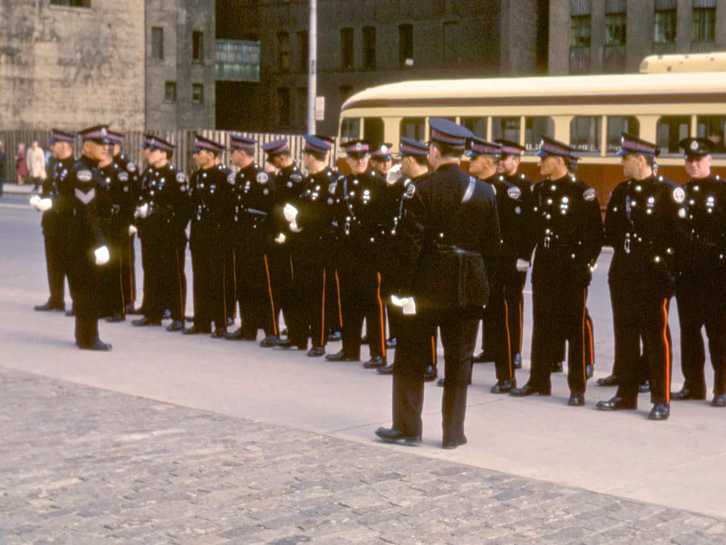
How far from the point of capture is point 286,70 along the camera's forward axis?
6690cm

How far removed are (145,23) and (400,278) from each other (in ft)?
188

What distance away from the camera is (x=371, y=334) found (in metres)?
9.87

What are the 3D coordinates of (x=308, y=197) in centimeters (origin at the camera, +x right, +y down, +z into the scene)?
(-48, -66, 1056)

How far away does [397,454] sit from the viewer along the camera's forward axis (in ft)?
22.5

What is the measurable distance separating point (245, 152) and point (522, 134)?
48.2ft

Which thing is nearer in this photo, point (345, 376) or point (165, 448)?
point (165, 448)

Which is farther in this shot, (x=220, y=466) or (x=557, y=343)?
(x=557, y=343)

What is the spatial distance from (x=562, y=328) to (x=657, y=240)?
1.04 m

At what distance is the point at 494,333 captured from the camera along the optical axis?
9.14m

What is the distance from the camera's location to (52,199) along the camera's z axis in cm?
1139

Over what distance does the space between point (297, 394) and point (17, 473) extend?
270cm

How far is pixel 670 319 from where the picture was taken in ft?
43.5

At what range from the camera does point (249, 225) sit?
36.8ft

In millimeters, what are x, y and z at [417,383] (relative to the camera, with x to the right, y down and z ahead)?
(319, 655, 7066)

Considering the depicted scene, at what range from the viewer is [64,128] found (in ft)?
188

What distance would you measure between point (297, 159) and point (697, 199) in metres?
31.5

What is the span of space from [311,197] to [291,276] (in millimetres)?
998

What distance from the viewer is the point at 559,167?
8710 millimetres

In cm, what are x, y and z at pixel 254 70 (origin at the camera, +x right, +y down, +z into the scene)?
(-618, -1149, 6813)

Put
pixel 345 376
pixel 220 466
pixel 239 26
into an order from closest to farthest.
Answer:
pixel 220 466 → pixel 345 376 → pixel 239 26

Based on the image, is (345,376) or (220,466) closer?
(220,466)

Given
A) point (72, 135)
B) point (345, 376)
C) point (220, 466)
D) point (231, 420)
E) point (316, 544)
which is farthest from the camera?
point (72, 135)
